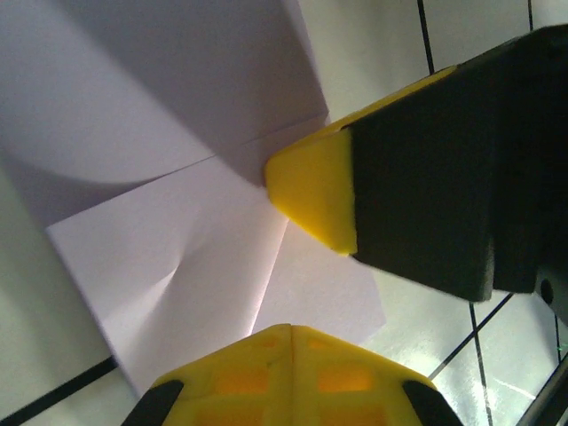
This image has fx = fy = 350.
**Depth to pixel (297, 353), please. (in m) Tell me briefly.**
0.075 m from the camera.

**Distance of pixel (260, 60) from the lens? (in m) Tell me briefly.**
Depth: 0.113 m.

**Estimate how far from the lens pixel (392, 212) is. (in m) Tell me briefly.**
Maybe 0.085 m.

